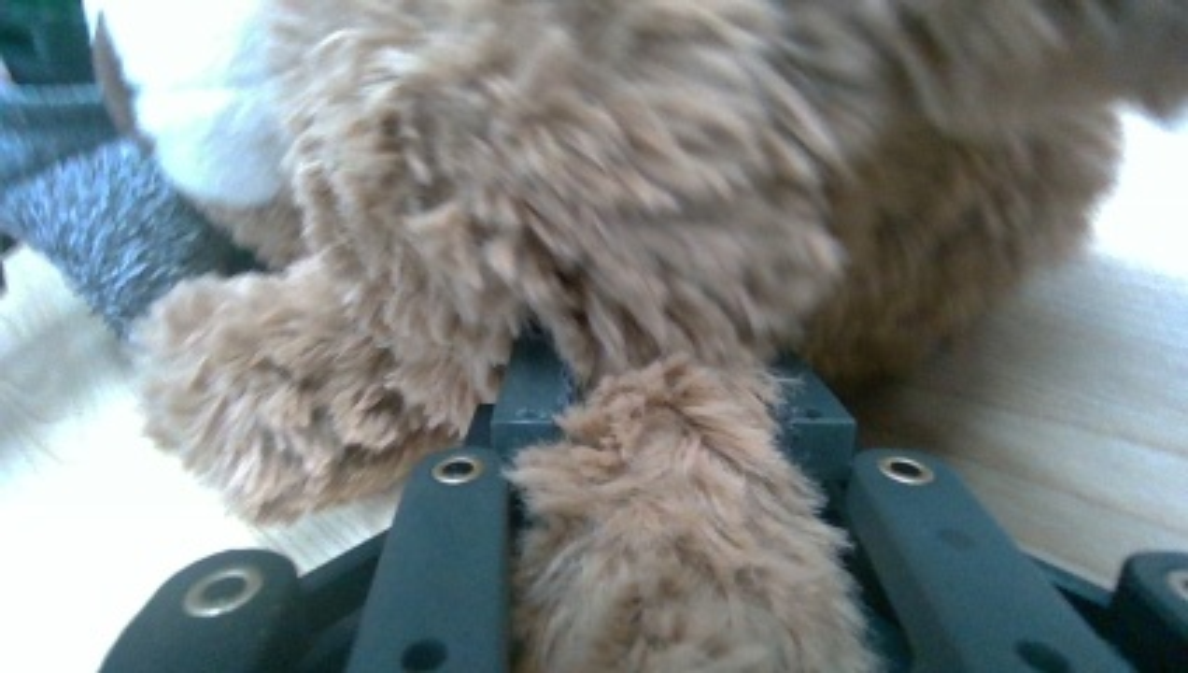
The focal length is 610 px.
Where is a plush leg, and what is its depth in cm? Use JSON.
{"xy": [682, 579], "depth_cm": 6.0}
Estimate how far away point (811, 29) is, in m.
0.070
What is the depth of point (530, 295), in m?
0.079
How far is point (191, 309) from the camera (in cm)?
11.3
